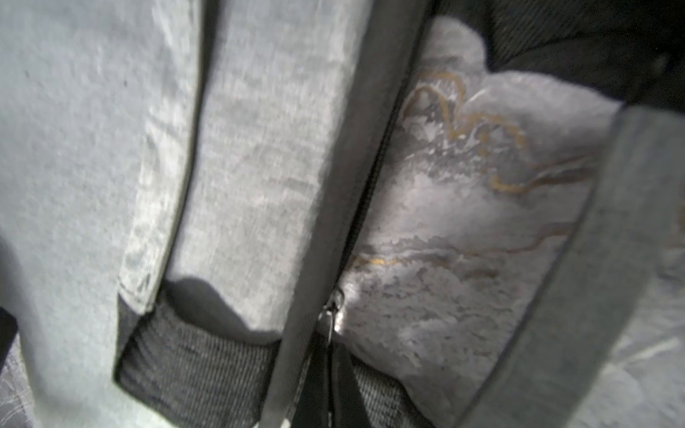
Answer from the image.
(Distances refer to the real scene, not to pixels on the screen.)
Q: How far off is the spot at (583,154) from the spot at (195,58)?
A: 4.2 inches
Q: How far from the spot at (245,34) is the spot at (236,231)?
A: I get 1.9 inches.
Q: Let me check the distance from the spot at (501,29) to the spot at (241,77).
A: approx 2.9 inches
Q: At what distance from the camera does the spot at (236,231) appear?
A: Somewhere near 3.0 inches.
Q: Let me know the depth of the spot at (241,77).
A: Close to 2.6 inches.
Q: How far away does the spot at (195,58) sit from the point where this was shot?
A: Depth: 2.6 inches.
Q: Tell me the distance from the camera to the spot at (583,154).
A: It's 2.9 inches away.
